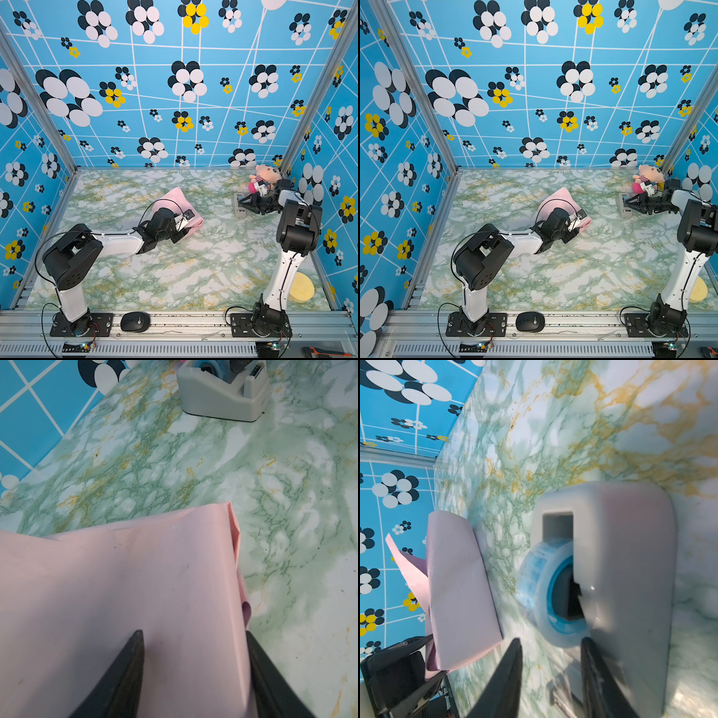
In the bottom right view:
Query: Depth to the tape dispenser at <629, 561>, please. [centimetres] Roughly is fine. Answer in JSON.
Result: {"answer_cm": 8}
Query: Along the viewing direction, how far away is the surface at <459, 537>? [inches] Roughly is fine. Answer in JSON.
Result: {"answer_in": 13}
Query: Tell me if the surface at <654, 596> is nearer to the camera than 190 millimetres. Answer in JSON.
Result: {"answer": true}
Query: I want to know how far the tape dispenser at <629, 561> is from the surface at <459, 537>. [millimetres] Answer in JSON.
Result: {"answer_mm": 298}
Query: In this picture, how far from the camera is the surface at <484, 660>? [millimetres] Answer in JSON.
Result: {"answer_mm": 362}
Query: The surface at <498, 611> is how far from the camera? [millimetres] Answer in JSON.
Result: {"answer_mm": 292}
